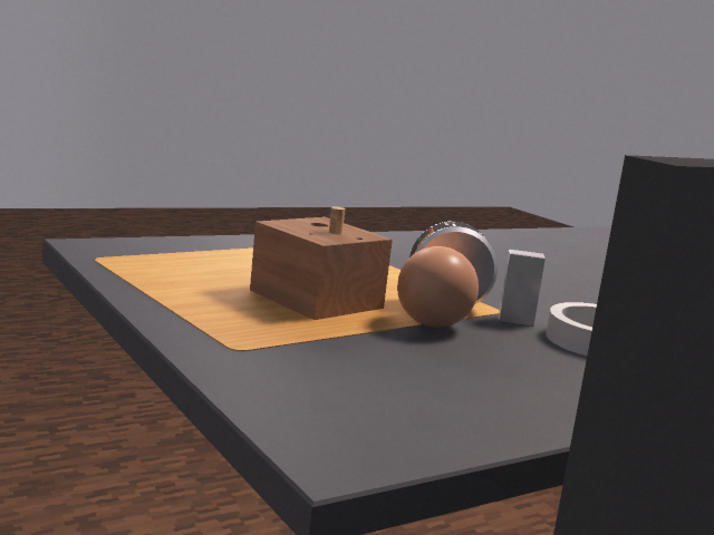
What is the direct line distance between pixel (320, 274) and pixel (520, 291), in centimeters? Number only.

20.1

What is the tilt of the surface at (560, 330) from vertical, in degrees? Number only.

0

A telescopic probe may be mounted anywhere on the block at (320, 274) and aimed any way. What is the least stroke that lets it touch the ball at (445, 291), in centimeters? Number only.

2.1

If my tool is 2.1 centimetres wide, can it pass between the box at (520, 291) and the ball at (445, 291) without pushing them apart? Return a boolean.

True

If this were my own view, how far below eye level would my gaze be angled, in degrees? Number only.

14

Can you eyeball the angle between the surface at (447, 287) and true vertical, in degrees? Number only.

16

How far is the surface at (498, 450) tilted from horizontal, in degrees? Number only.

0

